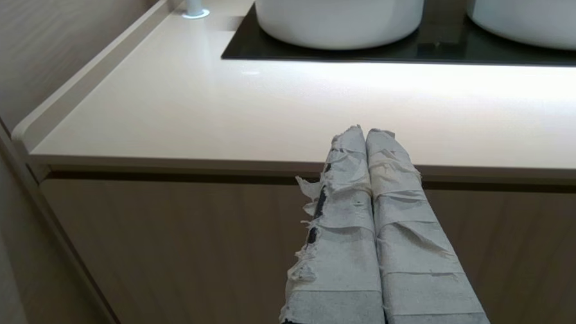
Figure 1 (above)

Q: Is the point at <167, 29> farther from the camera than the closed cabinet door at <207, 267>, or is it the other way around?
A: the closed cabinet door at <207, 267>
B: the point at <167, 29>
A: B
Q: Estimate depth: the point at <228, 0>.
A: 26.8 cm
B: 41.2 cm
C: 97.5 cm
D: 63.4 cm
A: C
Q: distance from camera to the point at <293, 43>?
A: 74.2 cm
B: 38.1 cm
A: A
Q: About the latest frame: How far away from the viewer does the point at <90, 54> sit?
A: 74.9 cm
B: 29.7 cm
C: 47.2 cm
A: A
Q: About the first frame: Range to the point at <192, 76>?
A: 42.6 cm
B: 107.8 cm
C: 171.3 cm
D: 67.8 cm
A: D
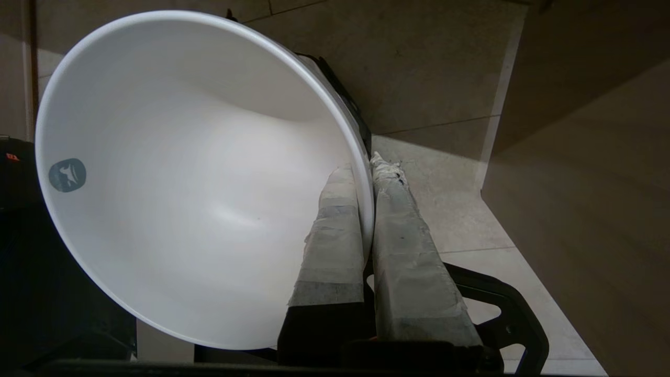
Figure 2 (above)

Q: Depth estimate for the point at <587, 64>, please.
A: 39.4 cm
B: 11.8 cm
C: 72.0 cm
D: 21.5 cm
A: A
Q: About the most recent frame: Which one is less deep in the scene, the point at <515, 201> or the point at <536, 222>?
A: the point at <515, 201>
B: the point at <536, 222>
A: B
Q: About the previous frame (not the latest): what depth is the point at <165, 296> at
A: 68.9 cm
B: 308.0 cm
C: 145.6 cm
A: A
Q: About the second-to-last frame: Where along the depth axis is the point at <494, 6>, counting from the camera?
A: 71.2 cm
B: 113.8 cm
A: A
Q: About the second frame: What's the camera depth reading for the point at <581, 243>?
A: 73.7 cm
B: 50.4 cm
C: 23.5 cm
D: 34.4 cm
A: D
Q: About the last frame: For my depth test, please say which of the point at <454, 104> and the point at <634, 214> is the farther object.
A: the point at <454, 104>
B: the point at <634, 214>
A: A
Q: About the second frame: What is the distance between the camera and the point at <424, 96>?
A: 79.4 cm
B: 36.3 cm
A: A
